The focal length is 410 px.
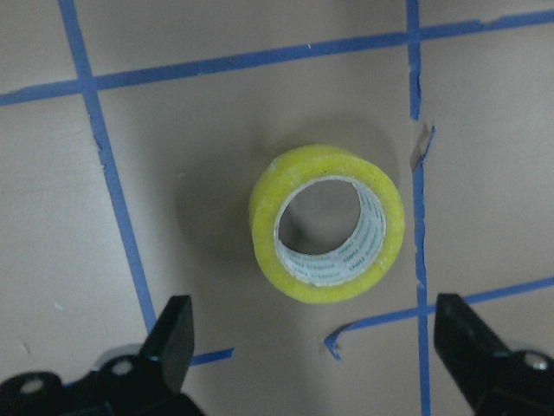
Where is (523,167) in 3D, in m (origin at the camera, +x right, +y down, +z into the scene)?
(0.205, -0.034, 0.347)

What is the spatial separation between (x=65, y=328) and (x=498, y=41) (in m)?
0.41

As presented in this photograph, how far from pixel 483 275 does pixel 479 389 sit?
29.4 centimetres

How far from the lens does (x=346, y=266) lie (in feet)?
1.05

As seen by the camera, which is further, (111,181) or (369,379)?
(369,379)

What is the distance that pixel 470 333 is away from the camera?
116mm

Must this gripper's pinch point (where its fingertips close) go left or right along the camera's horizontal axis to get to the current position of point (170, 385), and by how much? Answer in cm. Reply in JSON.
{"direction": "left", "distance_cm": 4.4}

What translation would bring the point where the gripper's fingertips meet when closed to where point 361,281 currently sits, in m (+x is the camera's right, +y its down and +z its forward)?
(0.047, 0.018, 0.148)

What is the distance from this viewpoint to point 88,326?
332 mm

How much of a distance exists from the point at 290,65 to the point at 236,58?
0.128ft

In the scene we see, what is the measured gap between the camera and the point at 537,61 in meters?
0.32

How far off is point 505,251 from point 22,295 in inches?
16.24

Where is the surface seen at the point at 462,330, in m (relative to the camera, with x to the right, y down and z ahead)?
(0.054, 0.037, 0.122)

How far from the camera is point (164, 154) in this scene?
301 mm

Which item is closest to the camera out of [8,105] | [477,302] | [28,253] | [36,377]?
[36,377]

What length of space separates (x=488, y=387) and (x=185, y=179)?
261mm

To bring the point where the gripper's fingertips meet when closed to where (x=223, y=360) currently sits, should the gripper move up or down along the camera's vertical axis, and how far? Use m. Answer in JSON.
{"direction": "down", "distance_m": 0.098}

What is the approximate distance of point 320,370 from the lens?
14.93 inches

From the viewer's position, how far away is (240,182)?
31.7cm

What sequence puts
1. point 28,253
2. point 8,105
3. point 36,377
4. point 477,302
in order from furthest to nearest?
point 477,302 → point 28,253 → point 8,105 → point 36,377

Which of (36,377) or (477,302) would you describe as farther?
(477,302)

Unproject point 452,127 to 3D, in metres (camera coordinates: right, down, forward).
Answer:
(0.136, -0.064, 0.327)

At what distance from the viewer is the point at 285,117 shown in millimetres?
307

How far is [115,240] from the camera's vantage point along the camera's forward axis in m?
0.32

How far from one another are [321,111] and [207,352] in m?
0.23

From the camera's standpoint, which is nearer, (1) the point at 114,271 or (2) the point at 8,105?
(2) the point at 8,105

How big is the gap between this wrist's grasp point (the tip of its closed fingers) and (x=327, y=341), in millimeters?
230
